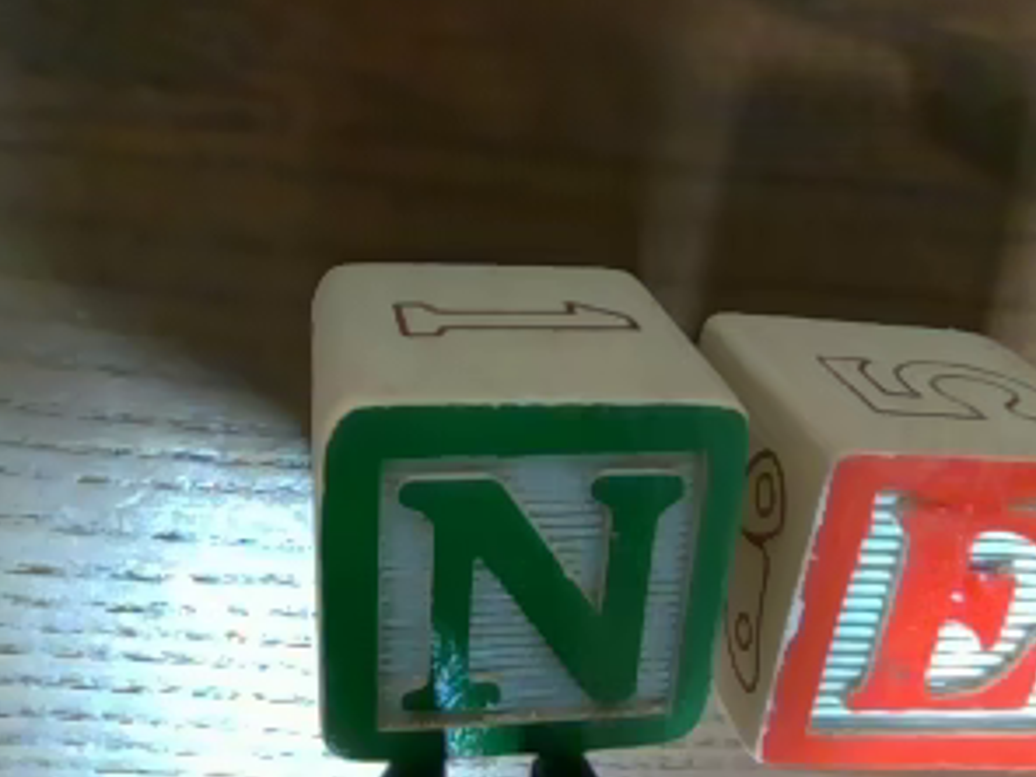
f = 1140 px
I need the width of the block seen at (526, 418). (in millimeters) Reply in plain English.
The block seen at (526, 418): about 30 mm.
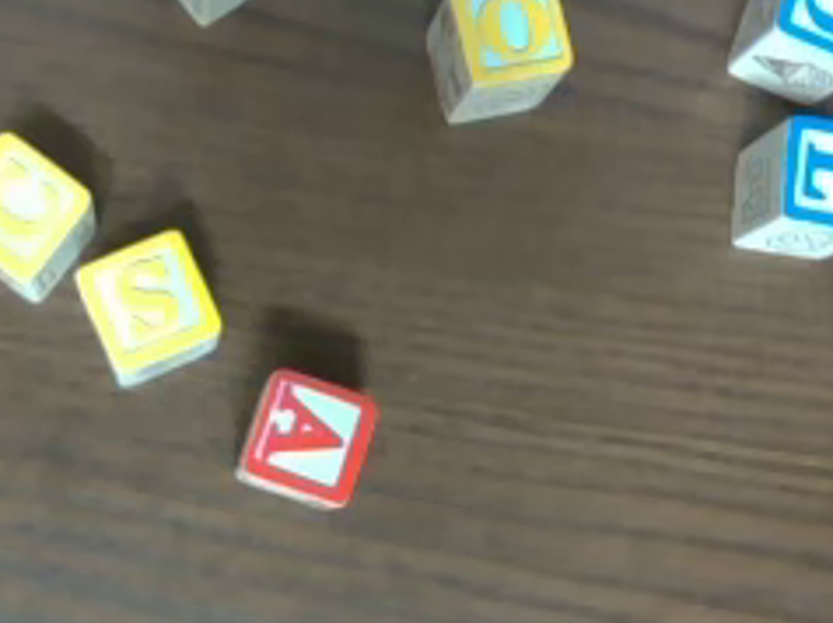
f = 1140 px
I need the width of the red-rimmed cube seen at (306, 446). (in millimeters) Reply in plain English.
The red-rimmed cube seen at (306, 446): about 30 mm.
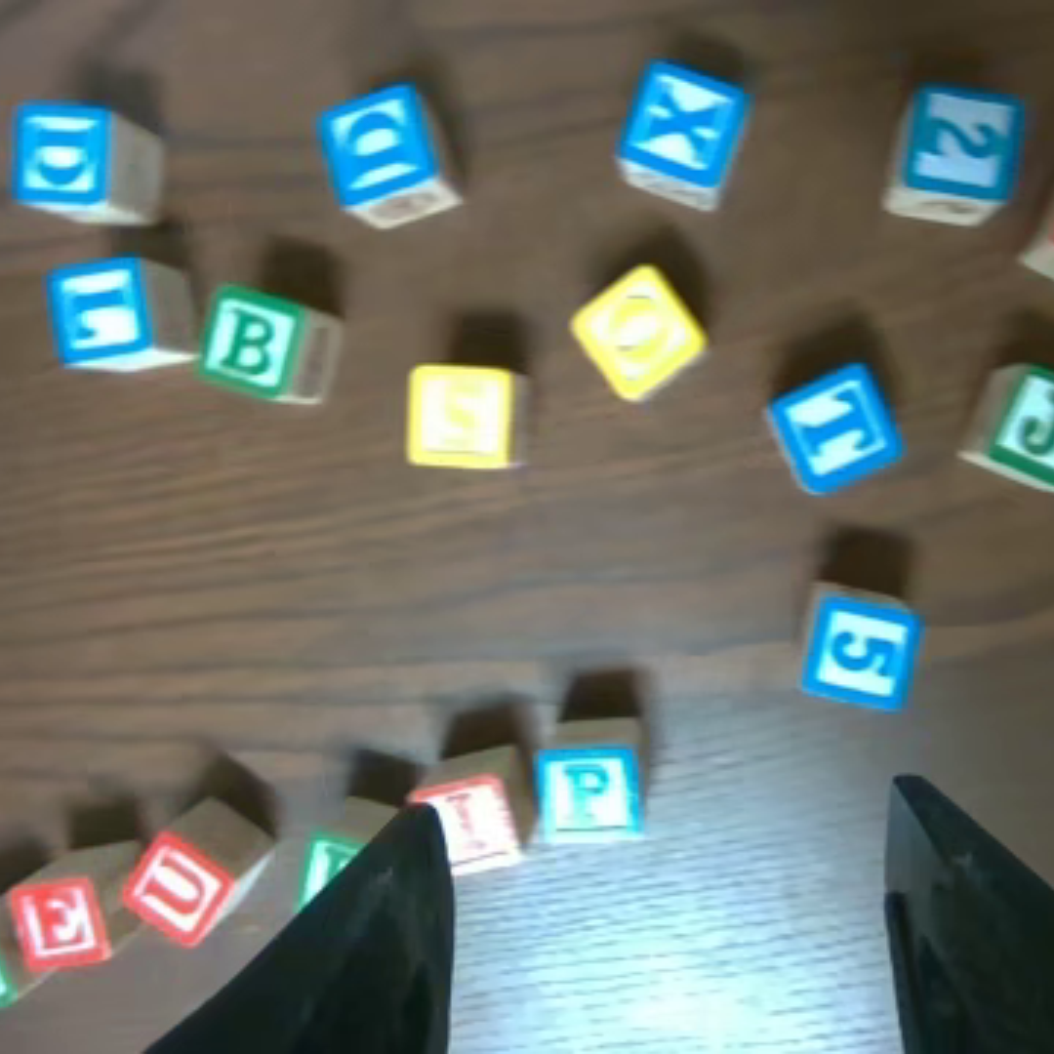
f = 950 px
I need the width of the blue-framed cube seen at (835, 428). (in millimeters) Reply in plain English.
The blue-framed cube seen at (835, 428): about 32 mm.
